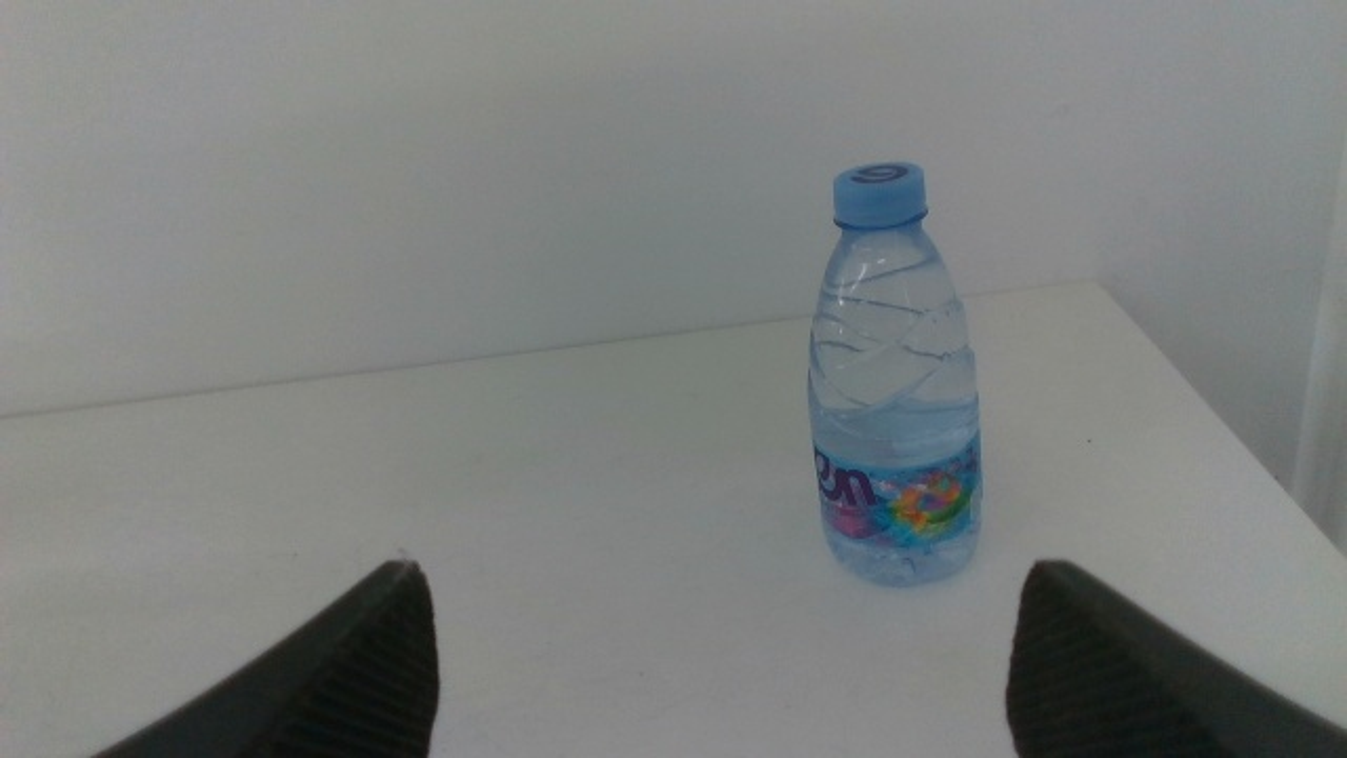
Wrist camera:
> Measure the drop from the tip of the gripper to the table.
The drop is 17.8 centimetres.
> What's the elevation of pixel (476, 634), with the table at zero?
It's 0.0 centimetres up.
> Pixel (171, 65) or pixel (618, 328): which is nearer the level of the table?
Pixel (618, 328) is lower.
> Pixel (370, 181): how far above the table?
Its height is 11.8 centimetres.
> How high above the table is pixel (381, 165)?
It's 12.7 centimetres up.
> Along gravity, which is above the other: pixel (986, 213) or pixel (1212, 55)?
Pixel (1212, 55) is higher.
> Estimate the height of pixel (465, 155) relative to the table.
Its height is 12.8 centimetres.
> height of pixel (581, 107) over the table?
Its height is 14.8 centimetres.
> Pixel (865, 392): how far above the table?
Its height is 9.3 centimetres.
